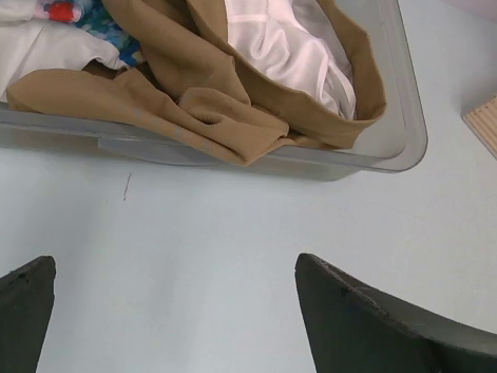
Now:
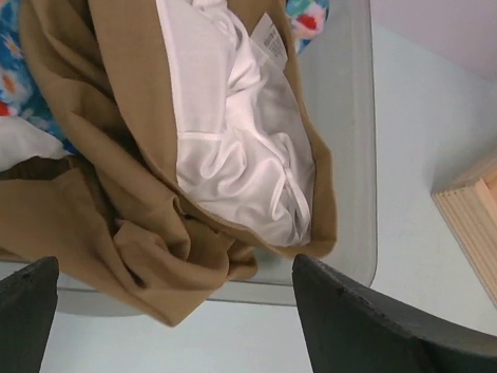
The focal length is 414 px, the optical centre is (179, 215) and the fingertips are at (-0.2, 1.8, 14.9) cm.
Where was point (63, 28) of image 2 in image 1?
out of view
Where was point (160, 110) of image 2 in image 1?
out of view
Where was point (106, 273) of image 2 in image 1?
[176, 125]
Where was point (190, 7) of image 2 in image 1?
out of view
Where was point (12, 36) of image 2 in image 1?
out of view
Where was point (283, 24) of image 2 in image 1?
out of view
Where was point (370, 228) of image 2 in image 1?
[414, 106]
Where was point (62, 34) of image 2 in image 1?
out of view
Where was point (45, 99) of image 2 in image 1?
[104, 4]
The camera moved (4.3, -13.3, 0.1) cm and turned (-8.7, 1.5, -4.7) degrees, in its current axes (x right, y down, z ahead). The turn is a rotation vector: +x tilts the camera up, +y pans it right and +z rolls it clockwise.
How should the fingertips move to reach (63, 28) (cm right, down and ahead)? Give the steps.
Same point in image 1: out of view, so can't triangulate
Estimated depth ≈ 28.6 cm
Right of the camera ≈ -8.1 cm
Down from the camera ≈ -13.1 cm
Offset = (right, down, depth) - fingertips = (-8.1, -13.1, 28.6) - (-0.2, 1.8, 14.9) = (-7.9, -14.9, 13.7) cm
Between the fingers? no
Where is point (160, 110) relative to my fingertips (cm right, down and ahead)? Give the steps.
Same point in image 1: out of view, so can't triangulate
Estimated depth ≈ 26.7 cm
Right of the camera = (x - centre x) · depth / focal length = (160 - 179) · 26.7 / 414 = -1.2 cm
Down from the camera = (y - centre y) · depth / focal length = (110 - 215) · 26.7 / 414 = -6.8 cm
Offset = (right, down, depth) - fingertips = (-1.2, -6.8, 26.7) - (-0.2, 1.8, 14.9) = (-1.0, -8.6, 11.8) cm
Between the fingers? no
